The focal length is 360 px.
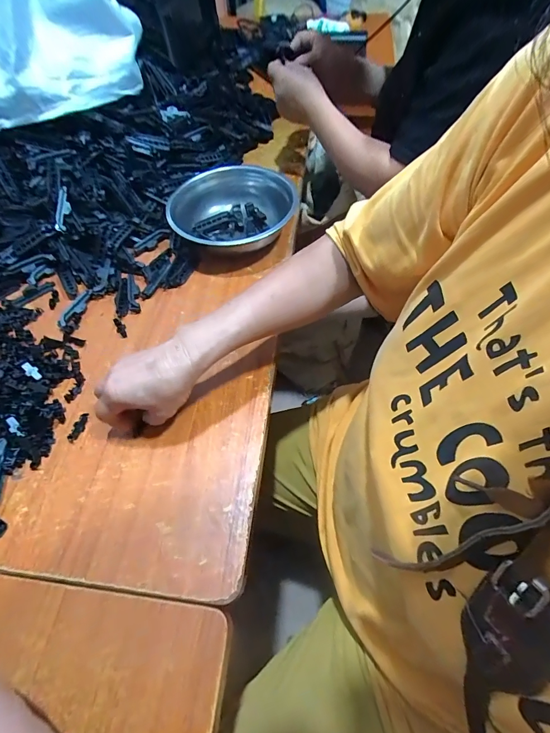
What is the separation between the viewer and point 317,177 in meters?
0.917

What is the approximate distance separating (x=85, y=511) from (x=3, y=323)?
1.066 ft

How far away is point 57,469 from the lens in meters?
0.400

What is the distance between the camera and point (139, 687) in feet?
0.979

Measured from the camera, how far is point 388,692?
349 mm

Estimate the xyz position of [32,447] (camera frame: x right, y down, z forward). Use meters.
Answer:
(-0.278, 0.092, 0.410)

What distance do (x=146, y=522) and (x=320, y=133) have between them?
0.617 m

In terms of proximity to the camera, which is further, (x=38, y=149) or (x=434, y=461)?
(x=38, y=149)

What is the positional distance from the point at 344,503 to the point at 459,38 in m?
0.544

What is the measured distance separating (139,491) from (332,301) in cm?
29.2

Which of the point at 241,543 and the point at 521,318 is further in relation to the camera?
the point at 241,543

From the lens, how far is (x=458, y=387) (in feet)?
0.755

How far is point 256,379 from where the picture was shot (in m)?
0.452

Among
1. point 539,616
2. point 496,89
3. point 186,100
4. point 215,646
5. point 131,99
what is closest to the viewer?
point 539,616

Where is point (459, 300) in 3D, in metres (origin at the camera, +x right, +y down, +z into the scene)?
(0.123, -0.044, 0.238)

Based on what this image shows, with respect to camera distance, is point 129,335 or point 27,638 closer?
point 27,638

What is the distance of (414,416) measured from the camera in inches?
10.33

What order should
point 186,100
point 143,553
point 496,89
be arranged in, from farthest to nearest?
point 186,100
point 143,553
point 496,89

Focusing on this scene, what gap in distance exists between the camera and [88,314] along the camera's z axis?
0.532m

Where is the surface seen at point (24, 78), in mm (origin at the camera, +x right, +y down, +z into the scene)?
(-362, -417, 518)

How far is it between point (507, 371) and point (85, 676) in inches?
15.95

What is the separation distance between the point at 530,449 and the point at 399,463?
9.1 centimetres

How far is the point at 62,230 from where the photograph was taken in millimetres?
547
